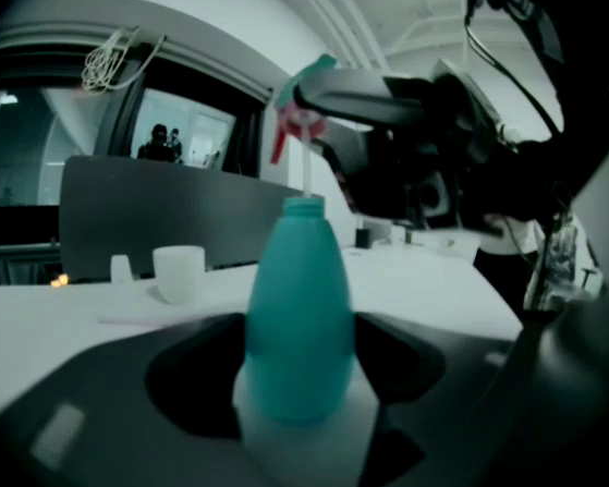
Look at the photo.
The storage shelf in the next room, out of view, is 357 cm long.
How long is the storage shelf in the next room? 357 cm
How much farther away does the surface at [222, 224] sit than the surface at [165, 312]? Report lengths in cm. 19.6
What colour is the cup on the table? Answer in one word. White
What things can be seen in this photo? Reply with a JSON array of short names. ["spray bottle", "spray nozzle", "white cup", "table", "robot arm", "gripper", "coiled cable", "grey partition", "windows"]
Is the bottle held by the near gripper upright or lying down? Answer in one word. Upright
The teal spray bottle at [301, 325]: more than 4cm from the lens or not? yes
